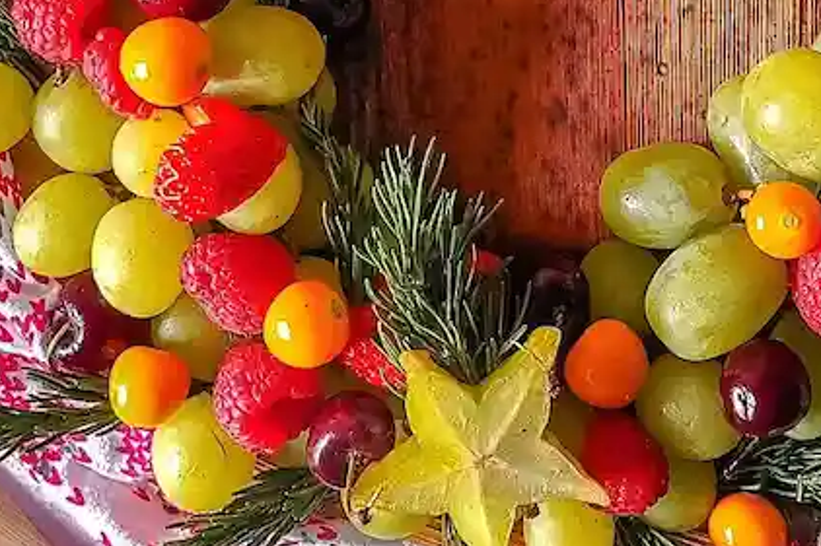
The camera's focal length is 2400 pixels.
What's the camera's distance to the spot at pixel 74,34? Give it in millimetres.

517 millimetres

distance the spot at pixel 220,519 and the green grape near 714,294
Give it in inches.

4.6 inches

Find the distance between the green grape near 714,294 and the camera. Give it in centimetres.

51.8 centimetres

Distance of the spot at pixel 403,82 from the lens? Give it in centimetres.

57.8 centimetres

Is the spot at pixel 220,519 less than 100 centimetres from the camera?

yes

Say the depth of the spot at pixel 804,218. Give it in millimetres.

512 millimetres

